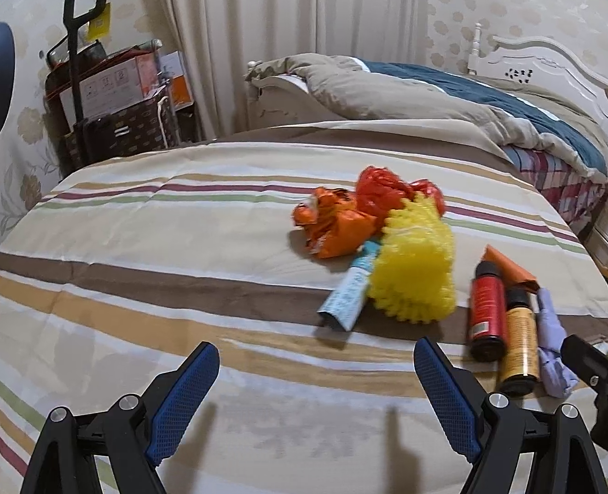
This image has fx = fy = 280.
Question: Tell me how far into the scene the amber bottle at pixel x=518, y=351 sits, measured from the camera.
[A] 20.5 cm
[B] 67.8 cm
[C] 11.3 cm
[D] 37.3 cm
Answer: [C]

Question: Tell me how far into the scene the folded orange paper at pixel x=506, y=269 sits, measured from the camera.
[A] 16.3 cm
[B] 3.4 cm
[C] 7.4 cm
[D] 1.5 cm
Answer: [A]

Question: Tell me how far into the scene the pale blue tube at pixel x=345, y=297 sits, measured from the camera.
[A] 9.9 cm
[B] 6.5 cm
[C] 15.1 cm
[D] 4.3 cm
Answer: [C]

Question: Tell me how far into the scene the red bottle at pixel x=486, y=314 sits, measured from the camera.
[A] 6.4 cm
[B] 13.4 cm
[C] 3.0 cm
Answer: [B]

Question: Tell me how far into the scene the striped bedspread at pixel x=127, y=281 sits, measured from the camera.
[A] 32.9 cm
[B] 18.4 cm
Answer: [B]

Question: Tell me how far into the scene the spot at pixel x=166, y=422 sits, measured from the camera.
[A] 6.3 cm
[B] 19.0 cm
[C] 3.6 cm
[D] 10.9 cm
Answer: [A]

